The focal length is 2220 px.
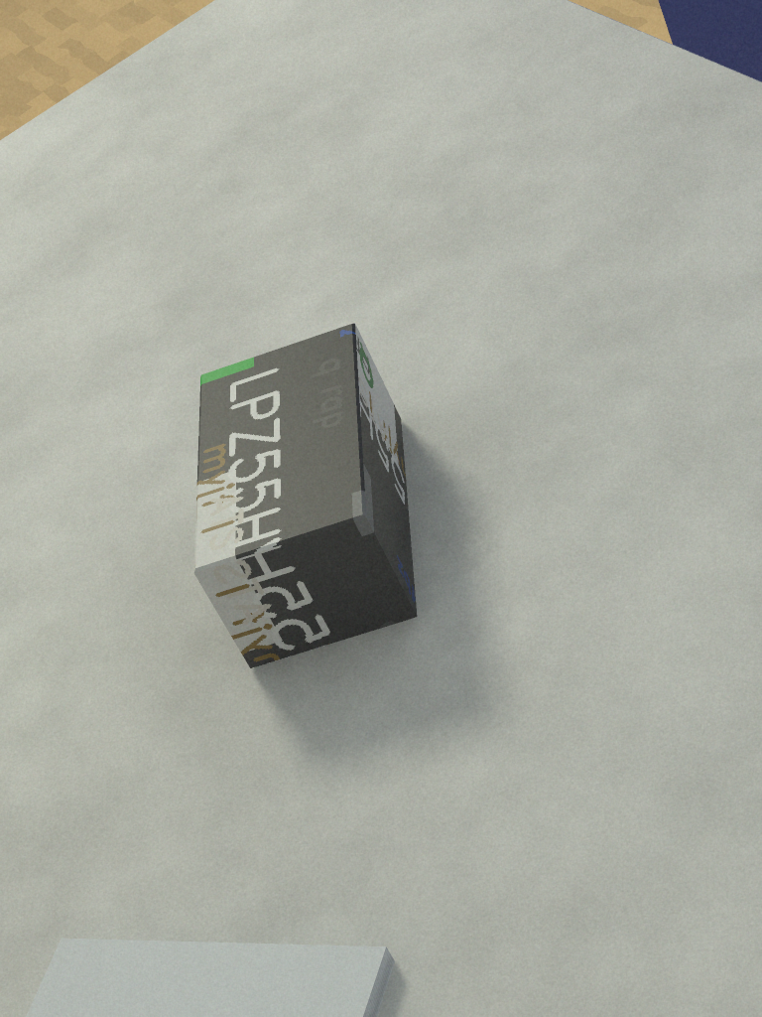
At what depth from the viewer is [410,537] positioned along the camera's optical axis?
629 millimetres

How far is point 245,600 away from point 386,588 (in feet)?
0.12

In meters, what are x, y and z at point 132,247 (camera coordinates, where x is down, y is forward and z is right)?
(-0.095, 0.810, -0.091)

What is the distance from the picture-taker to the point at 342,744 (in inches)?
22.85

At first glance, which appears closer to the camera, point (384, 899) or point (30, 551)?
point (384, 899)

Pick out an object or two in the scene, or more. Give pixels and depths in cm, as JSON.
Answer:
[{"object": "box", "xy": [303, 499], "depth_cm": 59.6}]

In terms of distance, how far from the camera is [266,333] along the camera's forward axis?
736mm

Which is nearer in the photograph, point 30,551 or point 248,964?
point 248,964

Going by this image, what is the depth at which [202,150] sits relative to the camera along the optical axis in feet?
2.77

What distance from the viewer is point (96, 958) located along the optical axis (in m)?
0.55

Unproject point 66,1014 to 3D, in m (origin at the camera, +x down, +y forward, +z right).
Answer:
(0.123, 0.538, -0.076)

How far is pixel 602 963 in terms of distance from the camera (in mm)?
498

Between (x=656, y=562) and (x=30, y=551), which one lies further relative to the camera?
(x=30, y=551)

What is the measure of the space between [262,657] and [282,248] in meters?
0.21

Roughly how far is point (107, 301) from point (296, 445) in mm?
197

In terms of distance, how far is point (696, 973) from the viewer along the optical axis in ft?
1.60

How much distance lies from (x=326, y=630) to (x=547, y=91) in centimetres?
26.2

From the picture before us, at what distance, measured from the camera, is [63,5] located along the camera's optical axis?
130.57 inches
